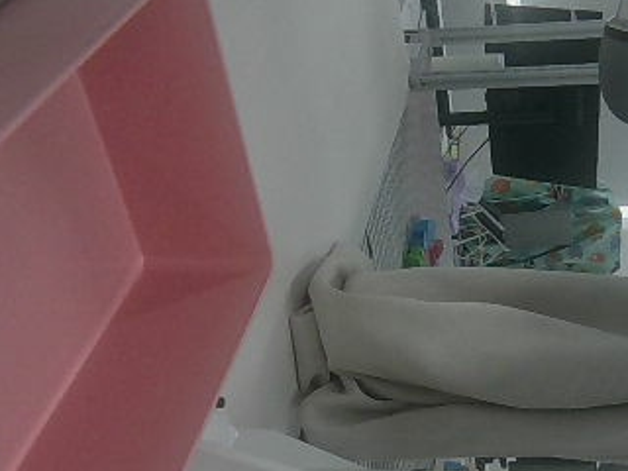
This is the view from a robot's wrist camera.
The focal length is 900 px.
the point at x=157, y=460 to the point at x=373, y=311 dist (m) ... 0.493
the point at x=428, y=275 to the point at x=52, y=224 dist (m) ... 0.577
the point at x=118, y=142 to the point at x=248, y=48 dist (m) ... 0.321
